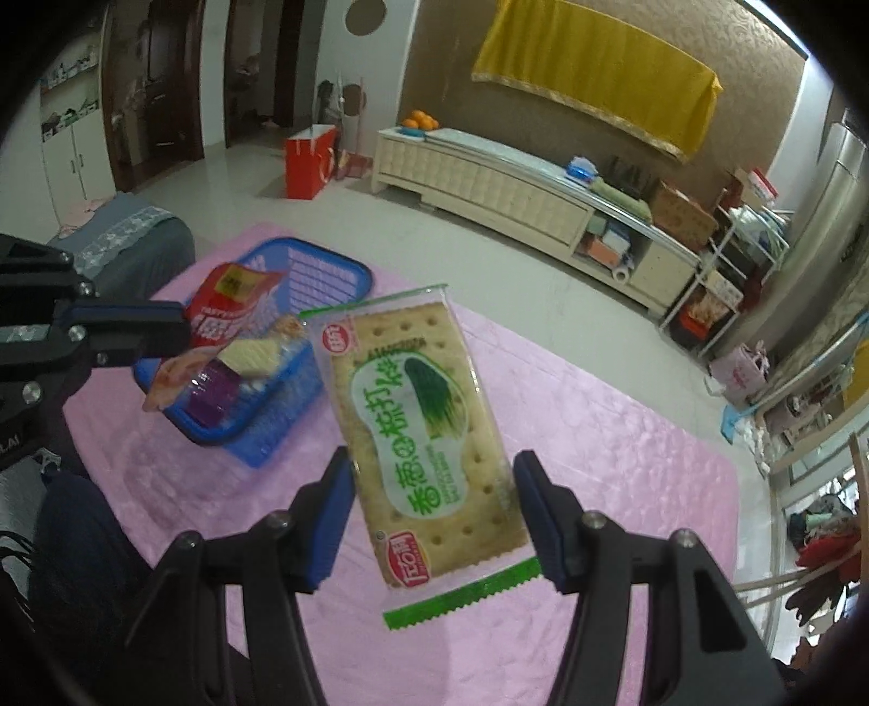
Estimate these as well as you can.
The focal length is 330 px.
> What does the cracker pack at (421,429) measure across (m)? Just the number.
0.055
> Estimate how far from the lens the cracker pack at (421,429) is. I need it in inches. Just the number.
4.7
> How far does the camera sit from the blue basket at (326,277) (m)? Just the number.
0.398
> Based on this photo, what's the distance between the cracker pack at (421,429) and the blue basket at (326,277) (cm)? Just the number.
34.0
